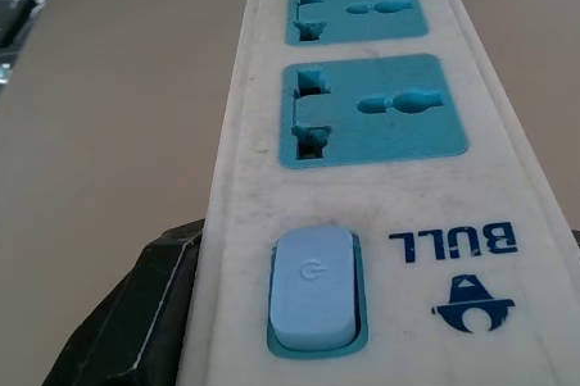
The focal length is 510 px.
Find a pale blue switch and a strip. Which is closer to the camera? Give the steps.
Pale blue switch: at (311, 286), depth ≈ 6.7 cm
Strip: at (367, 136), depth ≈ 9.2 cm
Comparison: 6.7 < 9.2
Closer: pale blue switch
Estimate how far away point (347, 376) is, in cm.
6.2
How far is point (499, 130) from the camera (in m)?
0.091
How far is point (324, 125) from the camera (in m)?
0.095
